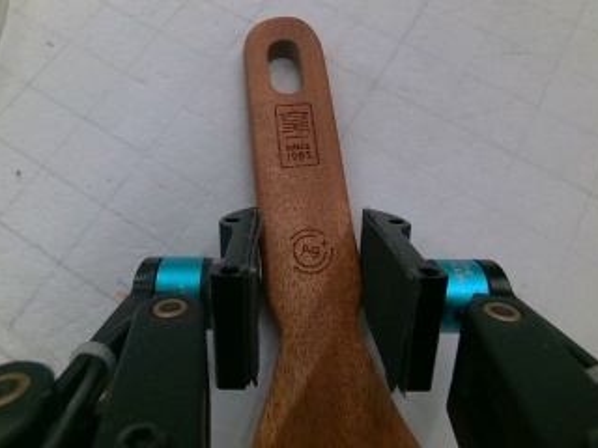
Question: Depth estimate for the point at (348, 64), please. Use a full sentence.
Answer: Relative to the camera, the point at (348, 64) sits at a depth of 13.5cm.

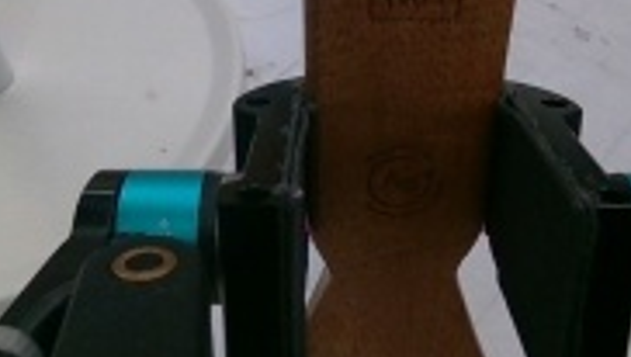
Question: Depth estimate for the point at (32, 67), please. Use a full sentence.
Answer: Relative to the camera, the point at (32, 67) sits at a depth of 31.3cm.

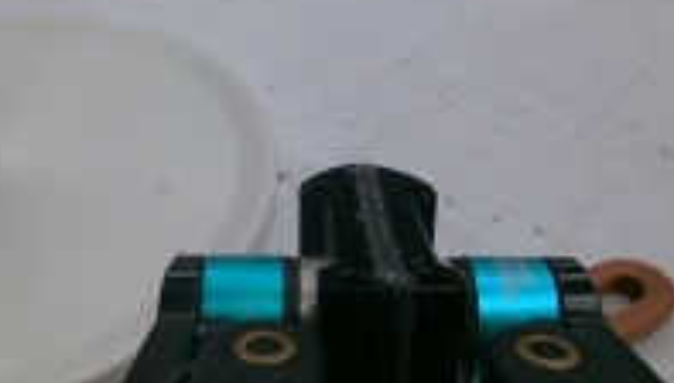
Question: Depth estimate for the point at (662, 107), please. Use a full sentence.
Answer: Relative to the camera, the point at (662, 107) sits at a depth of 31.3cm.

